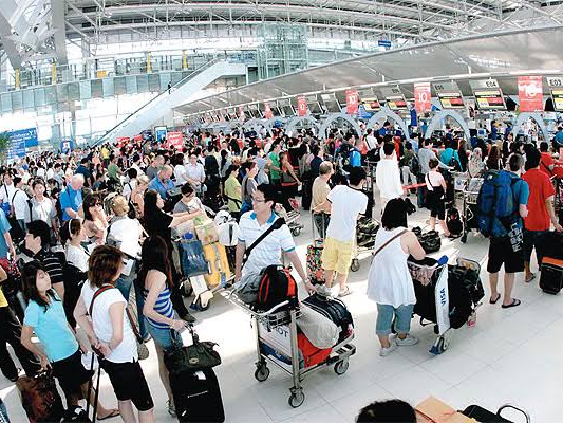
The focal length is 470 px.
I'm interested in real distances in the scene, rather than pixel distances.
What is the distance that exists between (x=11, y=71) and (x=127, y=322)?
169 feet

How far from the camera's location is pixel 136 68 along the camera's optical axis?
36.9 m

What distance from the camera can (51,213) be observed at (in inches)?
361

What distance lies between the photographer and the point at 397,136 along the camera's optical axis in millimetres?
15282

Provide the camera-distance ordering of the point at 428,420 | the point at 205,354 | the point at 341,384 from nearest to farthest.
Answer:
the point at 428,420, the point at 205,354, the point at 341,384

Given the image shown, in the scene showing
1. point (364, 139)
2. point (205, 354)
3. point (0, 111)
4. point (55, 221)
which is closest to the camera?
point (205, 354)

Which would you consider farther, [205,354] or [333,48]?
[333,48]

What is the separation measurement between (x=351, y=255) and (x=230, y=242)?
1529mm

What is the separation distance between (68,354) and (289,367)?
1.82 metres

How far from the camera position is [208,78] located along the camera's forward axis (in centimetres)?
3407

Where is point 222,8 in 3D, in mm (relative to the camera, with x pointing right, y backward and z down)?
(-5432, -43446, -18601)

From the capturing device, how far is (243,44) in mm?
49897

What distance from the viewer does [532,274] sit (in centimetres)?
652

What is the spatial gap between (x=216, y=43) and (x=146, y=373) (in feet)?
160

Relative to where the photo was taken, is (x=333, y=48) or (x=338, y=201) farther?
(x=333, y=48)

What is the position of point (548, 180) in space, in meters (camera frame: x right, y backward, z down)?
(3.35, -5.86, -0.39)

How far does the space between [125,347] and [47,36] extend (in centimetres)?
3514

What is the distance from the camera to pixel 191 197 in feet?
20.7

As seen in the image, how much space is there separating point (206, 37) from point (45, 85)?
63.0ft

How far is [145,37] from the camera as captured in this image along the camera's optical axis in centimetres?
4840

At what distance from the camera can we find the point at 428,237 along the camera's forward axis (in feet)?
25.3

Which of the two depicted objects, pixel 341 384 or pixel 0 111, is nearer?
pixel 341 384

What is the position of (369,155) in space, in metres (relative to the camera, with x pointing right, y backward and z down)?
(2.58, -13.81, -1.63)
